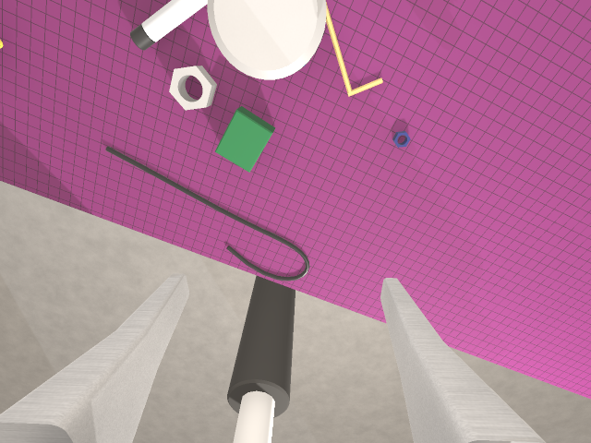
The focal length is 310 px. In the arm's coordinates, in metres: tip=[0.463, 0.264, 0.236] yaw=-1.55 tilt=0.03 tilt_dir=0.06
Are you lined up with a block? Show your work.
Block: pixel (245, 138)
Going straight down, the gripper lands at: (296, 168)
Error right in the picture ≈ -0.044 m
Error up in the picture ≈ 0.033 m
Picture right, in the arm's axes = (cos(yaw), sin(yaw)) = (cos(-1.55), sin(-1.55)) = (0.021, -1.000)
Picture up, in the arm's axes = (-sin(yaw), cos(yaw)) = (1.000, 0.021)
Move = error right × picture right + error up × picture up = -0.044 × (0.021, -1.000) + 0.033 × (1.000, 0.021) = (0.032, 0.045) m
New position = tip + move = (0.463, 0.264) + (0.032, 0.045) = (0.495, 0.309) m
Distance to move = √(0.032² + 0.045²) = 0.055 m
Lined up (within 0.02 m)? 0.055 ≥ 0.02, so no
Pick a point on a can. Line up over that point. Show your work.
Can: pixel (267, 34)
Going straight down, the gripper lands at: (296, 168)
Error right in the picture ≈ -0.009 m
Error up in the picture ≈ 0.103 m
Picture right, in the arm's axes = (cos(yaw), sin(yaw)) = (cos(-1.55), sin(-1.55)) = (0.021, -1.000)
Picture up, in the arm's axes = (-sin(yaw), cos(yaw)) = (1.000, 0.021)
Move = error right × picture right + error up × picture up = -0.009 × (0.021, -1.000) + 0.103 × (1.000, 0.021) = (0.103, 0.011) m
New position = tip + move = (0.463, 0.264) + (0.103, 0.011) = (0.566, 0.275) m
Distance to move = √(0.103² + 0.011²) = 0.104 m
Lined up before moving (within 0.02 m)? 0.104 ≥ 0.02, so no
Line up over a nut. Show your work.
Nut: pixel (403, 143)
Going straight down, the gripper lands at: (296, 168)
Error right in the picture ≈ 0.098 m
Error up in the picture ≈ 0.026 m
Picture right, in the arm's axes = (cos(yaw), sin(yaw)) = (cos(-1.55), sin(-1.55)) = (0.021, -1.000)
Picture up, in the arm's axes = (-sin(yaw), cos(yaw)) = (1.000, 0.021)
Move = error right × picture right + error up × picture up = 0.098 × (0.021, -1.000) + 0.026 × (1.000, 0.021) = (0.028, -0.097) m
New position = tip + move = (0.463, 0.264) + (0.028, -0.097) = (0.491, 0.167) m
Distance to move = √(0.028² + (-0.097)²) = 0.101 m
Lined up before moving (within 0.02 m)? 0.101 ≥ 0.02, so no
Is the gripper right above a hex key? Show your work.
Hex key: pixel (342, 63)
Going straight down, the gripper lands at: (296, 168)
Error right in the picture ≈ 0.038 m
Error up in the picture ≈ 0.091 m
Picture right, in the arm's axes = (cos(yaw), sin(yaw)) = (cos(-1.55), sin(-1.55)) = (0.021, -1.000)
Picture up, in the arm's axes = (-sin(yaw), cos(yaw)) = (1.000, 0.021)
Move = error right × picture right + error up × picture up = 0.038 × (0.021, -1.000) + 0.091 × (1.000, 0.021) = (0.092, -0.036) m
New position = tip + move = (0.463, 0.264) + (0.092, -0.036) = (0.555, 0.228) m
Distance to move = √(0.092² + (-0.036)²) = 0.099 m
Lined up (within 0.02 m)? 0.099 ≥ 0.02, so no
